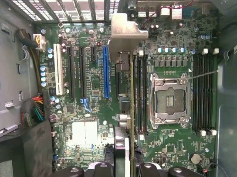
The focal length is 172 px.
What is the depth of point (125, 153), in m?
0.128
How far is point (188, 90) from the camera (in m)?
0.316
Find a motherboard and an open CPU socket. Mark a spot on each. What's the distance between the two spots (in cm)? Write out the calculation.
Motherboard: pixel (88, 133), depth ≈ 31.1 cm
Open CPU socket: pixel (169, 100), depth ≈ 31.4 cm
Difference in the image plane ≈ 16.0 cm
Depth difference = 31.4 - 31.1 = 0.3 cm
Total distance = sqrt(difference in the image plane^2 + depth difference^2) = sqrt(16.0^2 + 0.3^2) = 16.0 cm
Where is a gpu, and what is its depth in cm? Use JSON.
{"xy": [122, 152], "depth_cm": 12.8}
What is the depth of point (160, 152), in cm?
32.7
